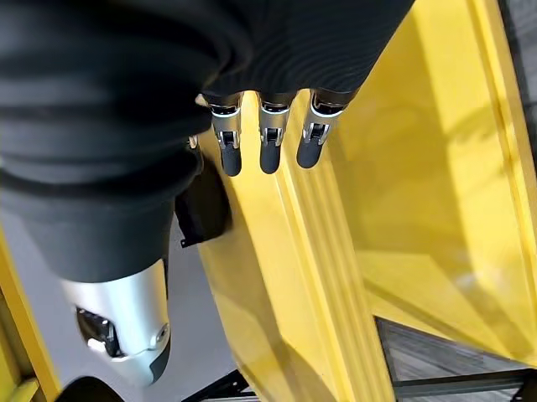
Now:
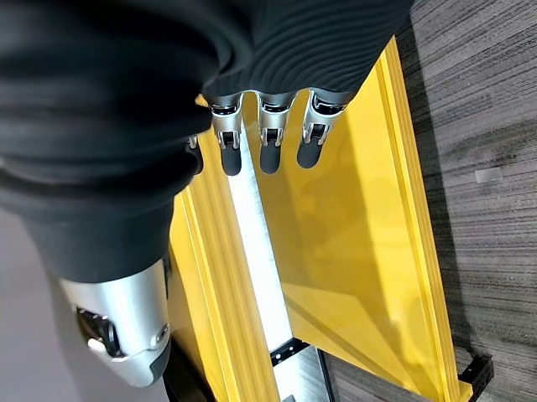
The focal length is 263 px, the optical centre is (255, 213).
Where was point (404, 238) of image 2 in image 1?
[500, 183]
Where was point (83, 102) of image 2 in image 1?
on the gripper
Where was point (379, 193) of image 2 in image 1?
[467, 132]
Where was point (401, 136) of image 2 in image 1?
[499, 56]
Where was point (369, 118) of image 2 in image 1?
[455, 39]
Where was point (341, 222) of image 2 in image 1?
[411, 174]
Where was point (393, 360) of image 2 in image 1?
[475, 323]
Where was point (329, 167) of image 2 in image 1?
[396, 110]
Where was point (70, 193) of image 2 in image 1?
on the gripper
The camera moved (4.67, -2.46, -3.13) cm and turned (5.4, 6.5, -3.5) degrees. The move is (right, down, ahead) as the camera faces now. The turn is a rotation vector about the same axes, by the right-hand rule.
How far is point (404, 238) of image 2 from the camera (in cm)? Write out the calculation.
Match in image 1: (500, 183)
Lens distortion: small
With the camera's turn undone = (500, 183) rotated by (-5.4, -6.5, 3.5) degrees = (449, 222)
Parallax in x = 449 − 404 = 45 px
Pixels from centre = 449 − 255 = 194 px
Depth = (focal length × move right − pixels from centre × move ahead) ÷ parallax = (263 × 4.67 − 194 × (-3.13)) ÷ 45 = (1228.21 − (-607.22)) ÷ 45 = 1835.43 ÷ 45 = 40.8 cm
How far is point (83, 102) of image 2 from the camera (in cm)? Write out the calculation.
Match in image 1: it moves with the camera, so can't triangulate
Depth by eye ≈ 4.3 cm
